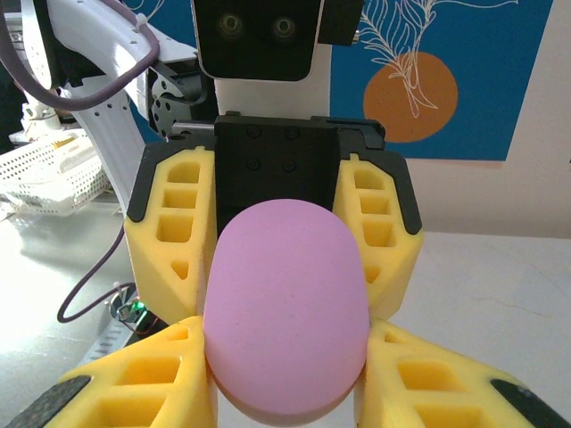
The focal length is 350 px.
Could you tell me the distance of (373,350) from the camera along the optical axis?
0.073 meters

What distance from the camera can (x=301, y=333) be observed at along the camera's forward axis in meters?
0.076

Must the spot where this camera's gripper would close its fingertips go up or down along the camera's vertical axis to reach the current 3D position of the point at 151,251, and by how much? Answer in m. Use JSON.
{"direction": "up", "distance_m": 0.023}

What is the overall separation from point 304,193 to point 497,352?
425mm

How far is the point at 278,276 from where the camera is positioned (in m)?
0.084

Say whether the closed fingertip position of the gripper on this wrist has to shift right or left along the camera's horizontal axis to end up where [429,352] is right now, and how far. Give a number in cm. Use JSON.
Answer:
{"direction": "right", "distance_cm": 2.9}

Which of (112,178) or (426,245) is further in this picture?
(426,245)

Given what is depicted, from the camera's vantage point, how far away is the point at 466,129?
0.633 meters

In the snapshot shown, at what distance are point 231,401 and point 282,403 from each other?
0.037 ft

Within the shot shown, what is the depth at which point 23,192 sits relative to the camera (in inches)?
28.91

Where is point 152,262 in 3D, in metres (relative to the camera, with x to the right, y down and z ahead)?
(-0.038, 0.015, 0.102)

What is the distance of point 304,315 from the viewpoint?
78 millimetres

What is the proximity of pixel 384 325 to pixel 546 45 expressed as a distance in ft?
2.219

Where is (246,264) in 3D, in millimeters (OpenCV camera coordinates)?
(-9, 13, 87)

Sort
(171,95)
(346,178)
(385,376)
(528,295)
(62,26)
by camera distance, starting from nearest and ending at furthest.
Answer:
(385,376) < (346,178) < (171,95) < (62,26) < (528,295)

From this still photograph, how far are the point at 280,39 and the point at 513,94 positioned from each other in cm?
62.3

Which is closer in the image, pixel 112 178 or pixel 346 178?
pixel 346 178

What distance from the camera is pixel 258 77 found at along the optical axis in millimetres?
140

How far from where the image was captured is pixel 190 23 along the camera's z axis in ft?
2.053

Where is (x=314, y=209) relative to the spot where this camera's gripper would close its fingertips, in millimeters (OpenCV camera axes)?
(8, -35, 8)

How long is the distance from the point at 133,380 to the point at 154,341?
1.1 cm

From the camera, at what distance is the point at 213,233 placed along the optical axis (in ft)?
0.405

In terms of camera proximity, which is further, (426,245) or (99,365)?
(426,245)

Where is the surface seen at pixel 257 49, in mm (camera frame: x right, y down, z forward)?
(-10, -62, 132)

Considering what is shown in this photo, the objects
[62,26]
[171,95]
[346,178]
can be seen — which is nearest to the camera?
[346,178]

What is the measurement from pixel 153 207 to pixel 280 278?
0.173ft

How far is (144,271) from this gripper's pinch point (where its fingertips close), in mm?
47
